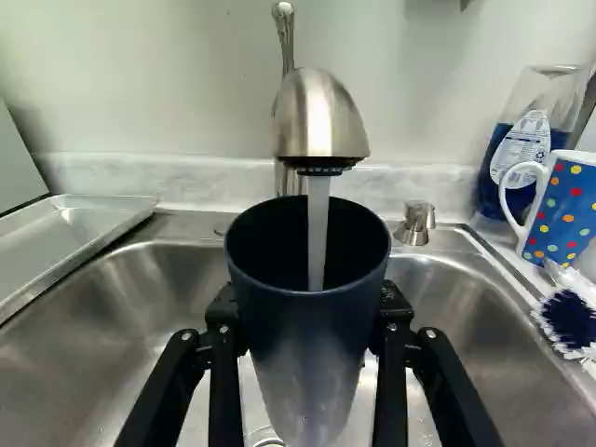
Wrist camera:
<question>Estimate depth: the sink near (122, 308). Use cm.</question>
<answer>32.7</answer>
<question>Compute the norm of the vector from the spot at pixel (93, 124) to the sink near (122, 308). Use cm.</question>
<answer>35.2</answer>
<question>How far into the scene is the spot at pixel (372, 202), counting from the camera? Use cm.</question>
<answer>41.6</answer>
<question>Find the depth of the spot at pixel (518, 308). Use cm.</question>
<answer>24.2</answer>
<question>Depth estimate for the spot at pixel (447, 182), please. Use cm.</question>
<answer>39.0</answer>
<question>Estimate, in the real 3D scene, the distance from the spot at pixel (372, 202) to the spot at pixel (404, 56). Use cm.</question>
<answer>22.7</answer>
